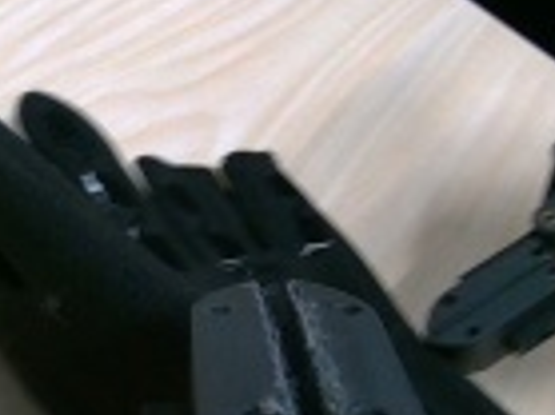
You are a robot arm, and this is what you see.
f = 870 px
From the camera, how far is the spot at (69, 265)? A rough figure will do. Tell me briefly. I'd say 6 inches.
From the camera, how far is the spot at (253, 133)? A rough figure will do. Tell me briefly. I'd say 12 inches.
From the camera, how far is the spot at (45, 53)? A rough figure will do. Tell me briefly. I'd say 11 inches.
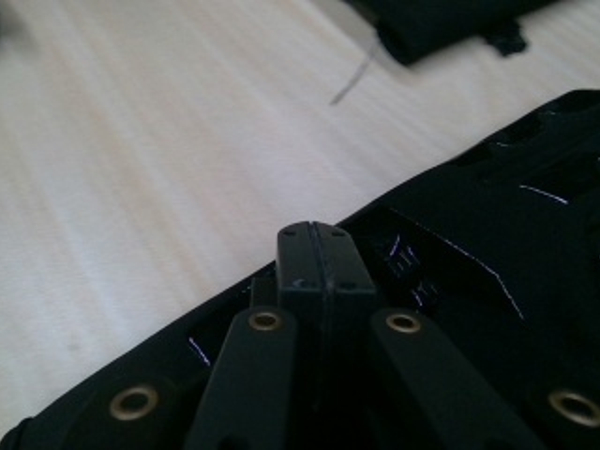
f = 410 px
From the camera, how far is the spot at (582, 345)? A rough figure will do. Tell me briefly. I'd say 4 inches.
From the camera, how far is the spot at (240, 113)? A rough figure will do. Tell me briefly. I'd say 6 inches.
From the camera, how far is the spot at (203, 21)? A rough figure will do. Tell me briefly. I'd say 6 inches.
